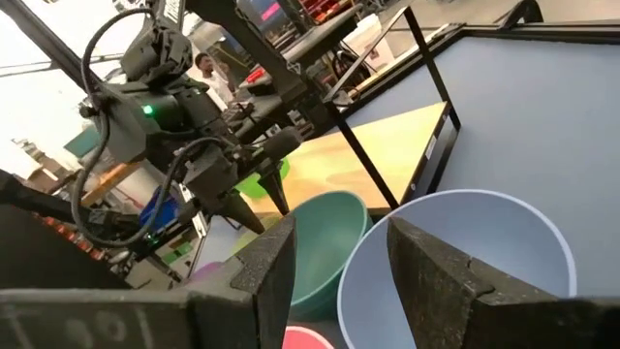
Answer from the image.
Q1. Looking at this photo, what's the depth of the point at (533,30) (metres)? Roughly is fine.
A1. about 0.5 metres

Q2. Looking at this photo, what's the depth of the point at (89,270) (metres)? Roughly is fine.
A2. about 3.0 metres

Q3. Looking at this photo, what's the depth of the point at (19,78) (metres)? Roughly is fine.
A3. about 3.0 metres

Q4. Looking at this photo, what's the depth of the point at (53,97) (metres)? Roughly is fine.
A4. about 3.1 metres

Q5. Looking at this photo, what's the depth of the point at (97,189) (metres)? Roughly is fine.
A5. about 2.2 metres

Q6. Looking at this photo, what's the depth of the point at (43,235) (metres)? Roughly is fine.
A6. about 2.8 metres

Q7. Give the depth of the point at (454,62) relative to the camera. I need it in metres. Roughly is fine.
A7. about 0.6 metres

